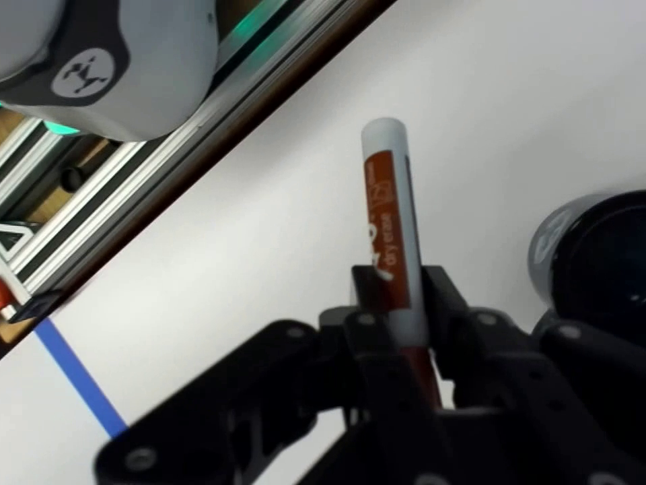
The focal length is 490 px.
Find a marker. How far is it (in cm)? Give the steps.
Position in the image: (393, 234)
Endpoints: (373, 265), (420, 260)
Apparent size = sqrt((420 - 373)^2 + (265 - 260)^2) = 47 px
True size: about 1.5 cm
Depth = focal length * true size / apparent size = 490 * 1.5 / 47 = 15.6 cm
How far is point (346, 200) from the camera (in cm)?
40.0
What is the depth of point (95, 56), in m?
0.263
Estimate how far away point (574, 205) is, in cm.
34.2
